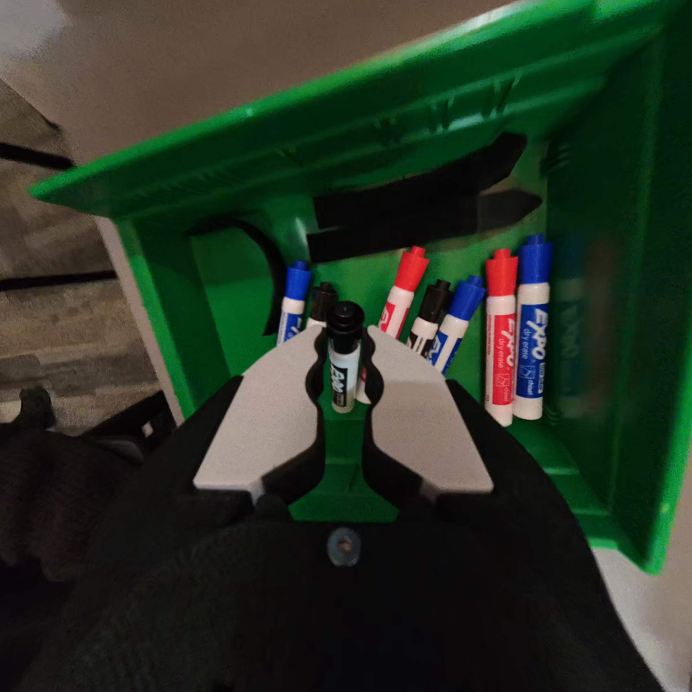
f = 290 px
Q: Give me the depth of the surface at (x=67, y=601).
A: Approx. 301 mm.
Q: Distance of the surface at (x=539, y=212) from the lens?
A: Approx. 178 mm.
Q: Is the surface at (x=553, y=308) at less than 100 mm from the camera? True or false?
A: False.
Q: Let me know the depth of the surface at (x=647, y=45).
A: Approx. 99 mm.
Q: The surface at (x=649, y=590) is how far from the camera?
A: Approx. 240 mm.
